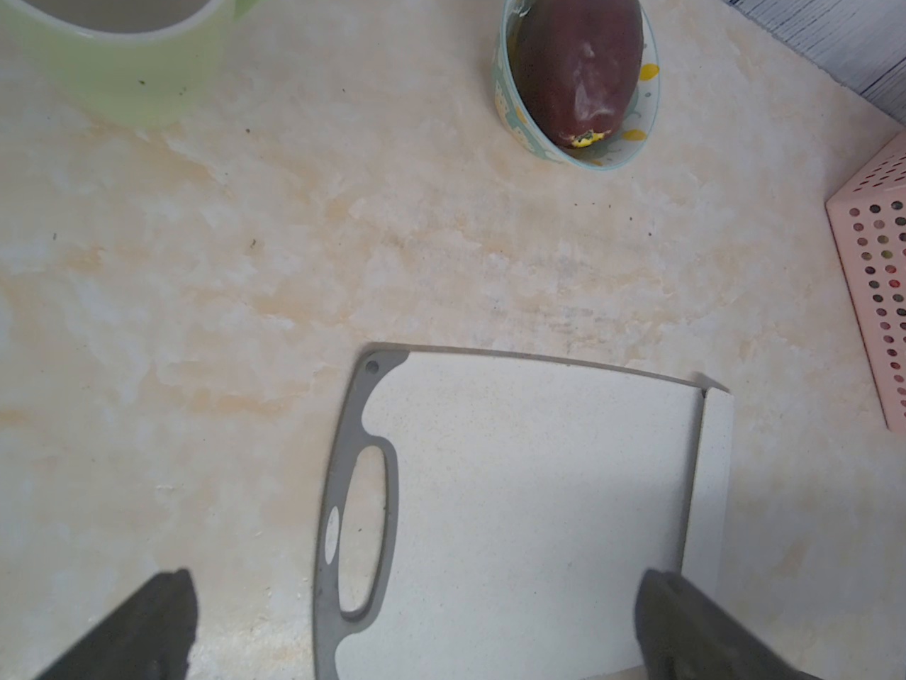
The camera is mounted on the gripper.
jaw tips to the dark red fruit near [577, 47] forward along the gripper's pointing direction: 23 centimeters
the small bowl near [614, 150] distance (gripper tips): 28 centimeters
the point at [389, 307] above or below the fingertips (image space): above
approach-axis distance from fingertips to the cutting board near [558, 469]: 19 centimeters
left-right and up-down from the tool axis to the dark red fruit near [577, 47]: right by 10 centimeters, then up by 9 centimeters
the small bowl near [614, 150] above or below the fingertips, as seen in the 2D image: above
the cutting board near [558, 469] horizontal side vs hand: right
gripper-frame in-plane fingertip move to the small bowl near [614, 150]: right by 14 centimeters, then up by 4 centimeters
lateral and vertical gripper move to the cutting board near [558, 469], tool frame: right by 11 centimeters, then down by 16 centimeters
